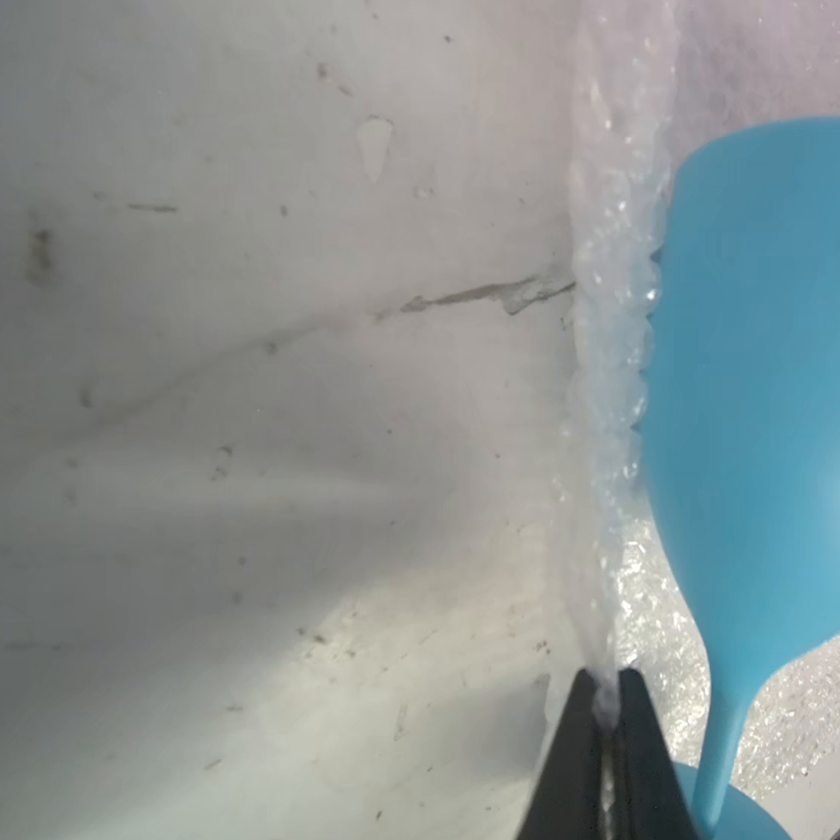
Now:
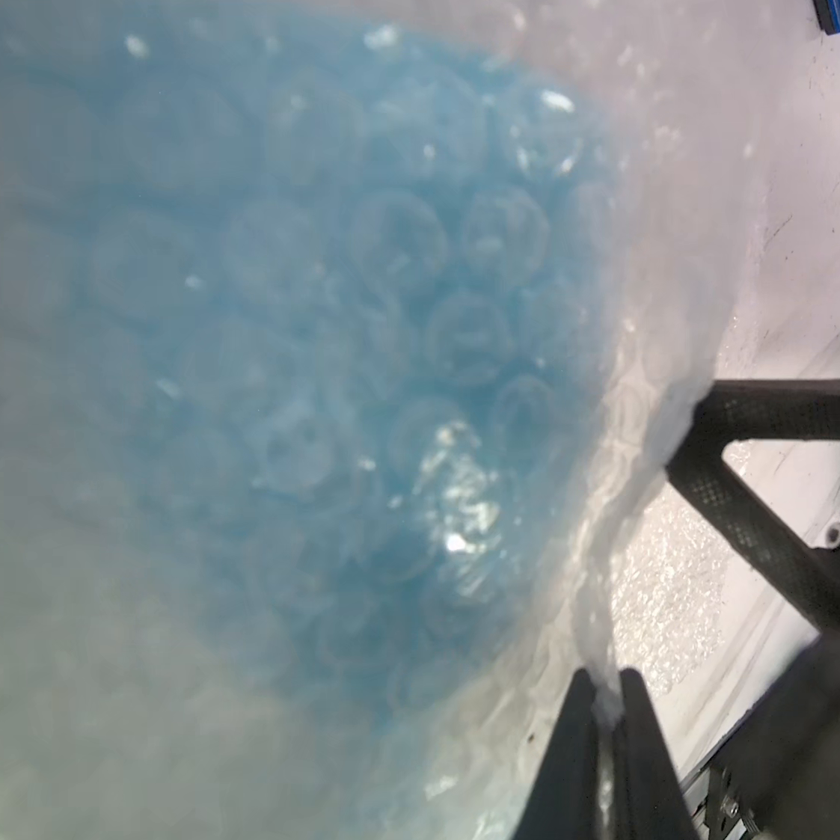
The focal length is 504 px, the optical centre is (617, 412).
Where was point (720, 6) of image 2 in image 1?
out of view
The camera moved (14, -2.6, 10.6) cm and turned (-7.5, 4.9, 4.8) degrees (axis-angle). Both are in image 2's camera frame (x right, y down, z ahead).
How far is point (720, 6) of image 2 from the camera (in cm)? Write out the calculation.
Match in image 1: out of view, so can't triangulate
Depth by eye ≈ 20.6 cm
